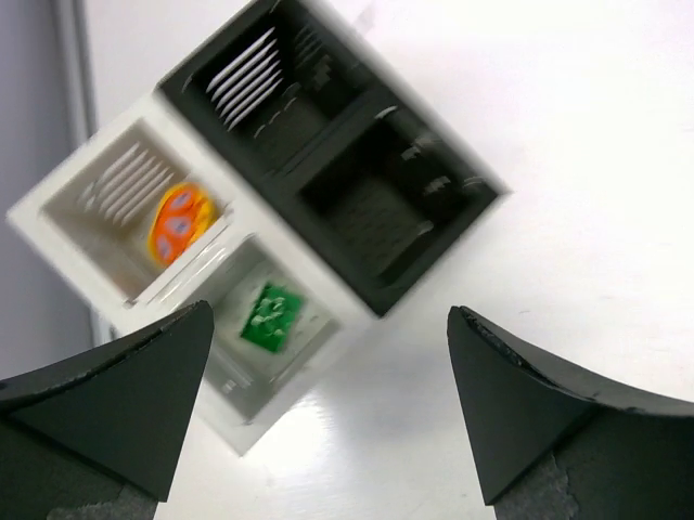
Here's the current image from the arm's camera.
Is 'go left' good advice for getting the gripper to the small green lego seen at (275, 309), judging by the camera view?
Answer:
yes
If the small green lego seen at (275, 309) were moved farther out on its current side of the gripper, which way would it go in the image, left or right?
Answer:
left
